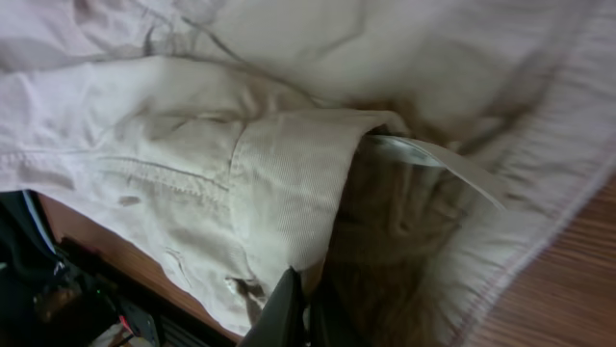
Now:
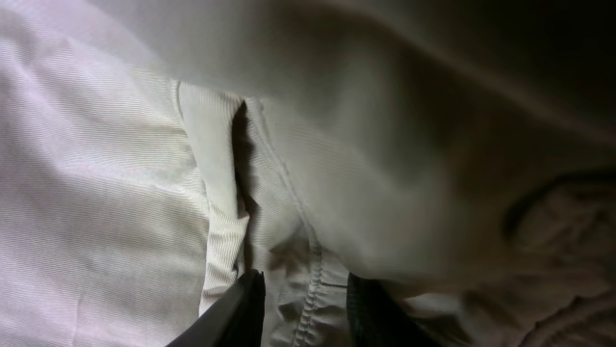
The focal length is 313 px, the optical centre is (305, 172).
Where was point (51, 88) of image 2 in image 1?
out of view
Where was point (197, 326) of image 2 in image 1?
on the gripper
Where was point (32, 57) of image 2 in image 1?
out of view
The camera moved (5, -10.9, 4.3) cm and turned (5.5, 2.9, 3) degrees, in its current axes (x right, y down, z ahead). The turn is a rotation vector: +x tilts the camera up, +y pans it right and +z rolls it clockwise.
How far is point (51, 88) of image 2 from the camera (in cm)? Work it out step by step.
Match in image 1: out of view, so can't triangulate
Depth: about 11.5 cm
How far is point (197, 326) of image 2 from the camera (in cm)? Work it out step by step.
Match in image 1: it moves with the camera, so can't triangulate
Depth: about 6.0 cm
